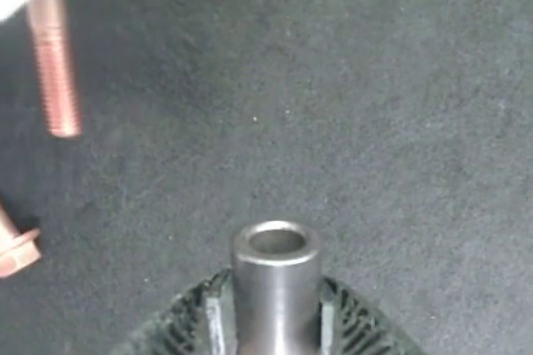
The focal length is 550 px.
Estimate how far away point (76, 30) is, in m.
0.178
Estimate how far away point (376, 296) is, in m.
0.202
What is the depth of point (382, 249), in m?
0.198
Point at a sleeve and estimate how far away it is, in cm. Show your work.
Position in the image: (276, 283)
Endpoints: (236, 313), (318, 308)
Apparent size = sqrt((318 - 236)^2 + (313 - 308)^2) = 82 px
Real size: about 1.8 cm
Depth = focal length * real size / apparent size = 550 * 1.8 / 82 = 12.1 cm
